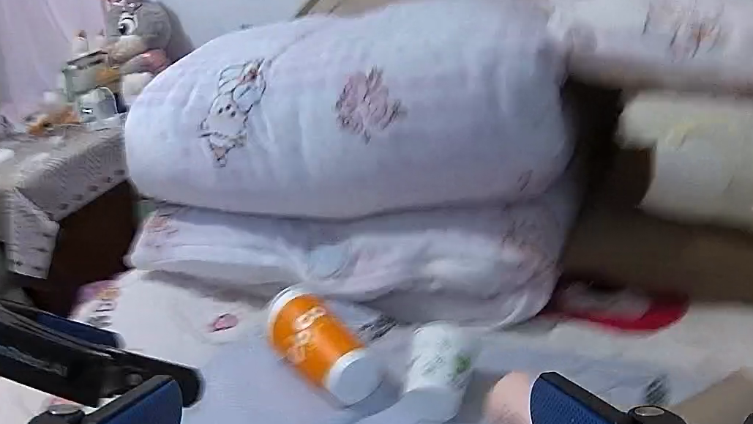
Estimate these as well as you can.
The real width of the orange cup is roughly 7 centimeters.
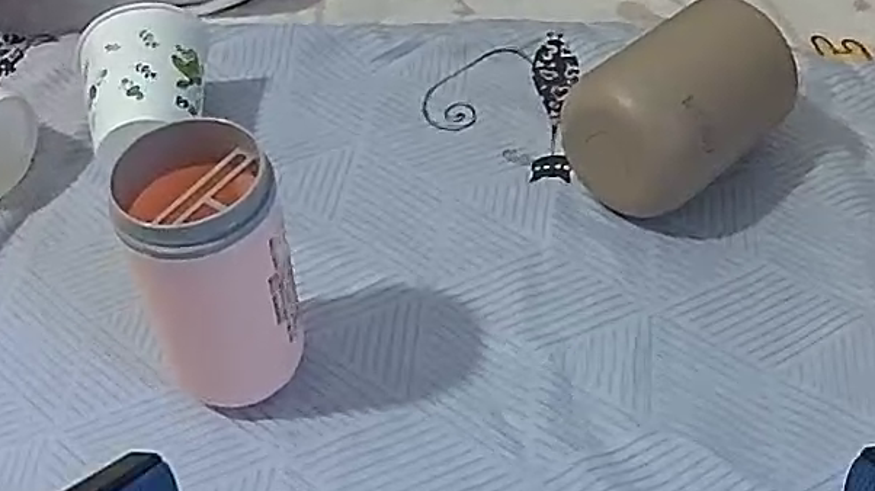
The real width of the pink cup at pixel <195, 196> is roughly 6 centimeters.
